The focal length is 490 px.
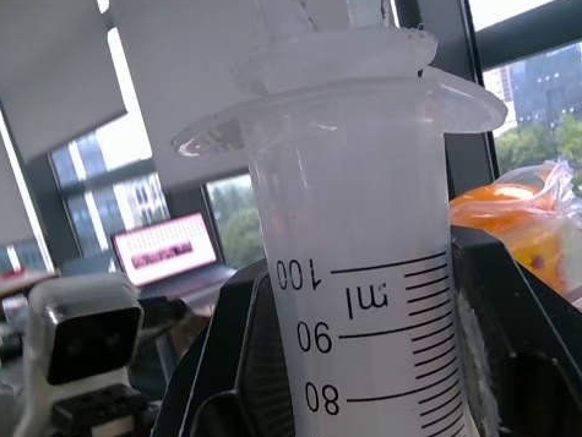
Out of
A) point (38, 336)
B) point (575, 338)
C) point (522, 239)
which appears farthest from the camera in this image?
point (522, 239)

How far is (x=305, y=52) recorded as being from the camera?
7.5 centimetres

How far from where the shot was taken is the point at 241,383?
0.06 m

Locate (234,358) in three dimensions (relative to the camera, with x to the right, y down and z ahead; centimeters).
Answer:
(-0.8, 1.9, 6.7)

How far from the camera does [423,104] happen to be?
75mm

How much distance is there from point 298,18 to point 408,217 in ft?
0.12

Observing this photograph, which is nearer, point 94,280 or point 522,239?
point 94,280

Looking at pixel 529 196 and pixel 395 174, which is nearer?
pixel 395 174

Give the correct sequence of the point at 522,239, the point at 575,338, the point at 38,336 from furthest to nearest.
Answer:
1. the point at 522,239
2. the point at 38,336
3. the point at 575,338

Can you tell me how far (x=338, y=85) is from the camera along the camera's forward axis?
73 millimetres

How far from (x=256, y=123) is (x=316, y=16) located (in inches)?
0.77

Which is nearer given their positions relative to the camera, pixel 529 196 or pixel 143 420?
pixel 143 420

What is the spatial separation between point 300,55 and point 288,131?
1.2cm

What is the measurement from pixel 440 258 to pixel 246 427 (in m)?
0.04

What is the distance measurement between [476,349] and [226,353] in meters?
0.04

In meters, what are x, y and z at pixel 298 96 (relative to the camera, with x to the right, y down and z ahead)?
(0.001, -0.019, 0.074)

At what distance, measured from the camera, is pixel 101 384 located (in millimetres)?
229

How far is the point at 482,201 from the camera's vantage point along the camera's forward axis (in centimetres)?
56.3

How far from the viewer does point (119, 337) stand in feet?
0.73

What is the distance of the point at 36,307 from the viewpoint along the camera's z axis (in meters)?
0.21

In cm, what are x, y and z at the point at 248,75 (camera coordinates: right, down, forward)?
(-0.7, -2.4, 8.1)

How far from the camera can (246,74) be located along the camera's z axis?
0.266 ft

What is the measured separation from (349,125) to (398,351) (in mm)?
37
